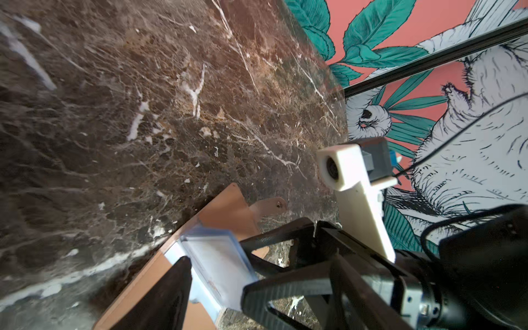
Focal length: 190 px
How far away does the sleeve at <214, 256> sit from the point where this was shot?
[1] 48.1 centimeters
[2] 28.0 centimeters
[3] 16.4 centimeters
Answer: [3]
right shift needed to reach the sleeve at <214, 256>?
[1] No
[2] Yes
Answer: [1]
